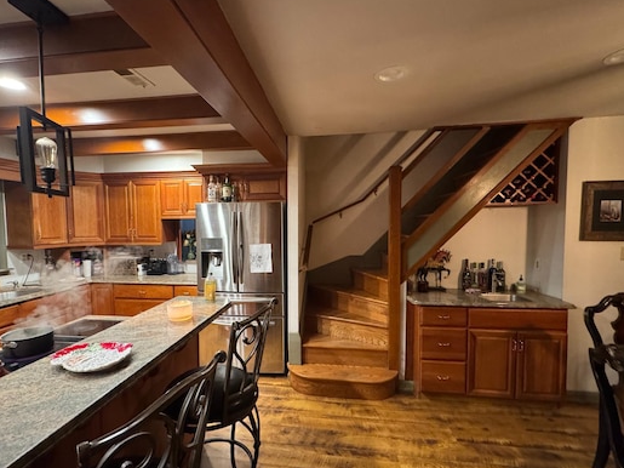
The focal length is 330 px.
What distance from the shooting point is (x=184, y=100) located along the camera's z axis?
7.49 feet

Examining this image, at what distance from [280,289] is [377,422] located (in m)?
1.42

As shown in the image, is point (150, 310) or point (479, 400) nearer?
point (150, 310)

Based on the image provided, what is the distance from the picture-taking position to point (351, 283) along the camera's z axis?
14.3ft

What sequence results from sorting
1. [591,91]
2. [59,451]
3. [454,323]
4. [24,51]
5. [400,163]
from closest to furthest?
1. [59,451]
2. [24,51]
3. [591,91]
4. [454,323]
5. [400,163]

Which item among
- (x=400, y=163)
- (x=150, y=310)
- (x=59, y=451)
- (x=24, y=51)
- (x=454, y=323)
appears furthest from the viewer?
(x=400, y=163)

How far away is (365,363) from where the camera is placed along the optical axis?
3.23 metres

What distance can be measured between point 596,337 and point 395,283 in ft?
4.63

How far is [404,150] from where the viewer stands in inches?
171

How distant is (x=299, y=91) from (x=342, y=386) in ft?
7.98

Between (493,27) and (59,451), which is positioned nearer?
(59,451)

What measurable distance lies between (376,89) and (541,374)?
267 centimetres

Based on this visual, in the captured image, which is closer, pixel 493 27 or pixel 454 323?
pixel 493 27

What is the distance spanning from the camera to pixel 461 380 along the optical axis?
117 inches

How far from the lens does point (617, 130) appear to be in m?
2.95

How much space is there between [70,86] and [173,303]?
61.3 inches

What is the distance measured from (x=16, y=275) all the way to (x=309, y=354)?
3.37m

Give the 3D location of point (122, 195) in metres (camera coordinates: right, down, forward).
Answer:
(-2.35, -0.47, 4.00)

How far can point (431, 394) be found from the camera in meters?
3.05

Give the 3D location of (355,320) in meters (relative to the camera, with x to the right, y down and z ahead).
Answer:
(0.43, 0.89, 3.43)

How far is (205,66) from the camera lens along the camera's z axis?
4.34 feet

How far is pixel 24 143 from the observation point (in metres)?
1.24

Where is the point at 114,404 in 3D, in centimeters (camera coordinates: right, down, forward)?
(-88, 76, 140)
